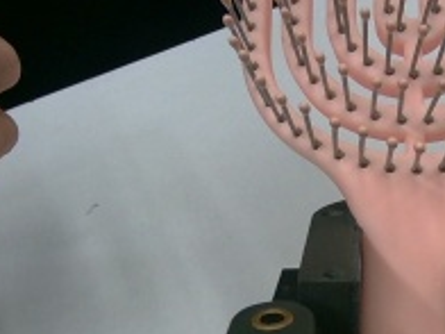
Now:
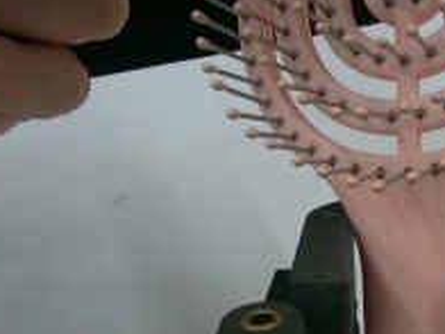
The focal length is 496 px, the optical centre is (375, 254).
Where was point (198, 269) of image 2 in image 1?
[167, 267]
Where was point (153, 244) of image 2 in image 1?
[125, 248]
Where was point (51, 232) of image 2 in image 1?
[32, 249]
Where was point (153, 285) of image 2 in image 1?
[126, 288]
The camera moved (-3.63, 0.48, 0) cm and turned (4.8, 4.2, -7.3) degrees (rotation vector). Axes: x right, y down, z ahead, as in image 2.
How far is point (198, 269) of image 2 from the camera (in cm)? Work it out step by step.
Match in image 1: (167, 267)
Lens distortion: small
Without the rotation = (167, 267) rotated by (-4.8, -4.2, 7.3) degrees = (119, 280)
Disparity in x = 119 − 198 = -79 px
Pixels from centre = 119 − 375 = -256 px
Depth = (focal length × move right − pixels from centre × move ahead) / disparity = (496 × (-3.63) − (-256) × 0) / (-79) = (-1800.48 − 0) / (-79) = -1800.48 / (-79) = 22.8 cm
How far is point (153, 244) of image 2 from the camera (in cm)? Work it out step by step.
Match in image 1: (125, 248)
Lens distortion: small
Without the rotation = (125, 248) rotated by (-4.8, -4.2, 7.3) degrees = (78, 255)
Disparity in x = 78 − 153 = -75 px
Pixels from centre = 78 − 375 = -297 px
Depth = (focal length × move right − pixels from centre × move ahead) / disparity = (496 × (-3.63) − (-297) × 0) / (-75) = (-1800.48 − 0) / (-75) = -1800.48 / (-75) = 24.0 cm
